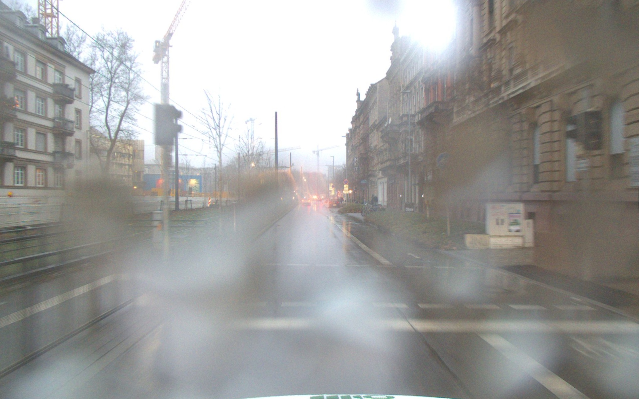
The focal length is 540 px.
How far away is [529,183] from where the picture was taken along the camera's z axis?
2638 centimetres

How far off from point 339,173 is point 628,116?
47.7 m

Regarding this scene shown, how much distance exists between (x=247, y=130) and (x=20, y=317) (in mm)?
25797

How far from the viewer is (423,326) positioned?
6.69 metres

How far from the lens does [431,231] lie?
20.9m

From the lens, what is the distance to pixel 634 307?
26.2 feet

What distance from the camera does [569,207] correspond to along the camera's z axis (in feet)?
72.2

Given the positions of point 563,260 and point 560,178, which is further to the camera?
point 560,178

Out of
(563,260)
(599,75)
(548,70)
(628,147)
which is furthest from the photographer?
(548,70)

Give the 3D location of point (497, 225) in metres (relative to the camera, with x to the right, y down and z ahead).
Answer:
(5.72, 0.92, 17.78)

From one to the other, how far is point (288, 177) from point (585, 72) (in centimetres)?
3706

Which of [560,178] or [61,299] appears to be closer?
[61,299]

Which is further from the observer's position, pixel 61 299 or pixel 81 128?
pixel 81 128

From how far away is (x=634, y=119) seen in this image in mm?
17436

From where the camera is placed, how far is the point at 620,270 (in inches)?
458

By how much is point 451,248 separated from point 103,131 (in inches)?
2374

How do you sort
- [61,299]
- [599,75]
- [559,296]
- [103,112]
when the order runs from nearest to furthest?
[61,299] < [559,296] < [599,75] < [103,112]

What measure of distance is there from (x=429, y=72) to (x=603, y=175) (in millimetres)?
7472

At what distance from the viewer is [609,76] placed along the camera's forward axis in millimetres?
18641

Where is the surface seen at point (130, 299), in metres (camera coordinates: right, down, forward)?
(-2.57, 1.30, 7.11)

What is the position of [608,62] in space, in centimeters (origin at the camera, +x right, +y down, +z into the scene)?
(1005, -451, 1901)

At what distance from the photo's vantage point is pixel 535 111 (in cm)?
2467

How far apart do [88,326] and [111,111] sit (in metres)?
65.4
